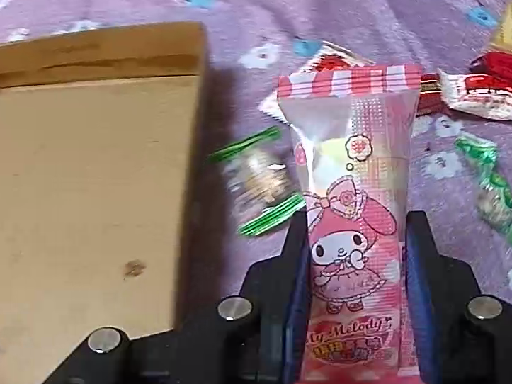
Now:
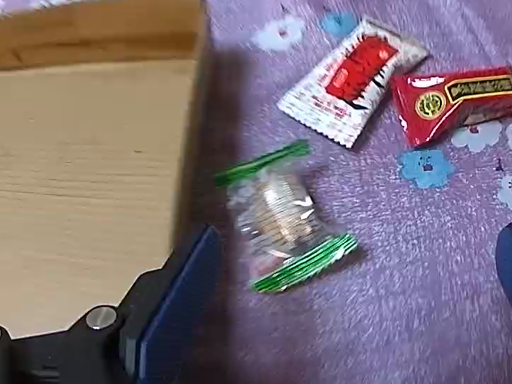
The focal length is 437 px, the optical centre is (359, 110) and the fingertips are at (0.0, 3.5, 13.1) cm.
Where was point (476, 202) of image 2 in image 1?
[410, 173]
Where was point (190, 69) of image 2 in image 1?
[194, 82]
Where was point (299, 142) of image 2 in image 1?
[275, 129]
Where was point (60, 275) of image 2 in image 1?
[86, 255]
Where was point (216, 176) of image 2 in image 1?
[211, 155]
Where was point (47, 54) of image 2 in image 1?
[72, 72]
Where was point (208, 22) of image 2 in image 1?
[207, 46]
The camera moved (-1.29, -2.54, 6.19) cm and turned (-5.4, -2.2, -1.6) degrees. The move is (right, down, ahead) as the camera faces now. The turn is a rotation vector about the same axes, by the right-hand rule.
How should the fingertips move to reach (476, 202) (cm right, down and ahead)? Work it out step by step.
Same point in image 1: (410, 173)
Lens distortion: small
Without the rotation = (410, 173) rotated by (5.4, 2.2, 1.6) degrees = (425, 133)
Shift in y = 133 - 202 = -69 px
Pixels from centre = 133 - 110 = 23 px
Depth = (focal length * move down - pixels from centre * move ahead) / shift = (437 * (-2.54) - 23 * 6.19) / (-69) = (-1109.98 - 142.37) / (-69) = -1252.35 / (-69) = 18.1 cm
Right of the camera ~ 5.0 cm
Down from the camera ~ 4.0 cm
Offset = (right, down, depth) - fingertips = (5.0, 4.0, 18.1) - (0.0, 3.5, 13.1) = (5.0, 0.5, 5.0) cm
Would closing now pinch that exact spot? no
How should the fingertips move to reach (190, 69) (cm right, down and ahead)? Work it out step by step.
Same point in image 1: (194, 82)
Lens distortion: small
Without the rotation = (194, 82) rotated by (5.4, 2.2, 1.6) degrees = (213, 37)
Shift in y = 37 - 69 = -32 px
Pixels from centre = 37 - 110 = -73 px
Depth = (focal length * move down - pixels from centre * move ahead) / shift = (437 * (-2.54) - (-73) * 6.19) / (-32) = (-1109.98 - (-451.87)) / (-32) = -658.11 / (-32) = 20.6 cm
Right of the camera ~ -8.5 cm
Down from the camera ~ -2.0 cm
Offset = (right, down, depth) - fingertips = (-8.5, -2.0, 20.6) - (0.0, 3.5, 13.1) = (-8.5, -5.5, 7.5) cm
Would closing now pinch that exact spot? no
